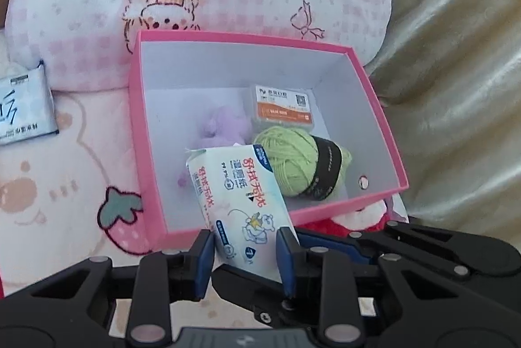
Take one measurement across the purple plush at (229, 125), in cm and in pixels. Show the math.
Real size: about 6.1 cm
Endpoints: (201, 128), (251, 123)
Size in the image = sqrt((251 - 201)^2 + (128 - 123)^2) = 50 px
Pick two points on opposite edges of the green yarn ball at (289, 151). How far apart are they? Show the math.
Real size: about 7.6 cm
Endpoints: (276, 126), (308, 186)
Size in the image = sqrt((308 - 276)^2 + (186 - 126)^2) = 68 px
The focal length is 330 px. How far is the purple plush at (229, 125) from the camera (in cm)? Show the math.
Distance from the camera = focal length * real size / size in the image = 330 * 6.1 / 50 = 40.3 cm
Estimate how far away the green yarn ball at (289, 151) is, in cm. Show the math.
Distance from the camera = focal length * real size / size in the image = 330 * 7.6 / 68 = 36.9 cm
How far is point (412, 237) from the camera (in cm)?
16.0
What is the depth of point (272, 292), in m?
0.122
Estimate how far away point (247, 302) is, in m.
0.132
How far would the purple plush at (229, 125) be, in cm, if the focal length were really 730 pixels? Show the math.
Distance from the camera = focal length * real size / size in the image = 730 * 6.1 / 50 = 89.1 cm
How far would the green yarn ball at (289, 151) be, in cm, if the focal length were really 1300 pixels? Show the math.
Distance from the camera = focal length * real size / size in the image = 1300 * 7.6 / 68 = 145.3 cm
